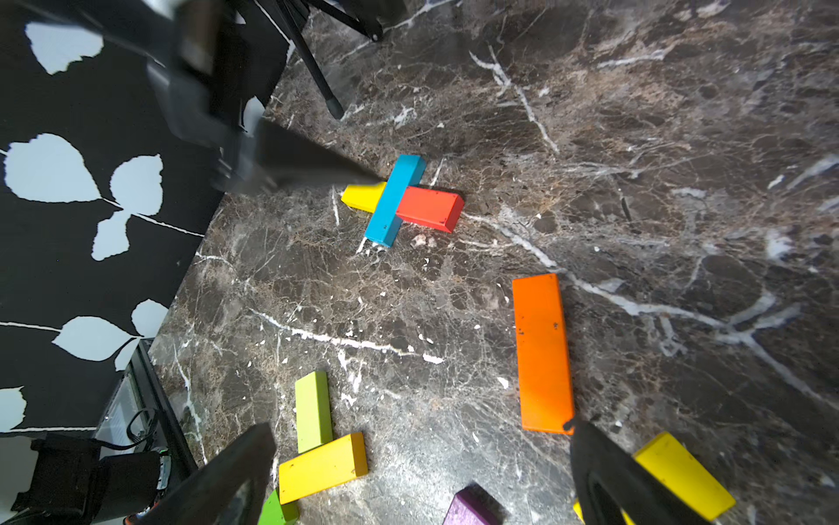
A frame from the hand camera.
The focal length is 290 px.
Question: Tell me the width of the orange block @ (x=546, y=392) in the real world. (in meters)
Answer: Somewhere near 0.029 m.

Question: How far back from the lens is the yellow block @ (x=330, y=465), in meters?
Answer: It's roughly 0.240 m from the lens.

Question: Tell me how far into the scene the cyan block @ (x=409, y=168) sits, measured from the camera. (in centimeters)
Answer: 29.7 cm from the camera.

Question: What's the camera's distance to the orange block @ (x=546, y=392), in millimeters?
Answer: I'd say 175 mm.

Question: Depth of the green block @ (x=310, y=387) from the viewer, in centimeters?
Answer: Roughly 27.8 cm from the viewpoint.

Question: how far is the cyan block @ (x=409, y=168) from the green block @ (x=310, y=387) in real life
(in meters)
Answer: It's about 0.220 m.

